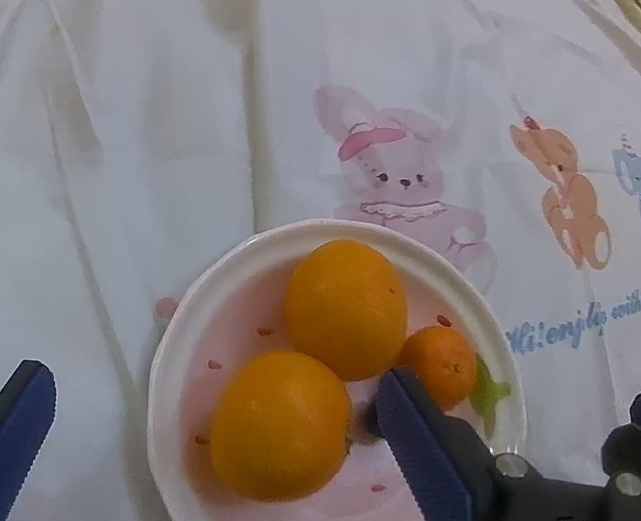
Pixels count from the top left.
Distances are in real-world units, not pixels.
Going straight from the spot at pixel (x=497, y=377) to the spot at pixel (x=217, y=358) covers 0.16 m.
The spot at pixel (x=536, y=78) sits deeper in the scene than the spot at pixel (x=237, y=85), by 0.14 m.
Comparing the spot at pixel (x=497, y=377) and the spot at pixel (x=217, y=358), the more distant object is the spot at pixel (x=497, y=377).
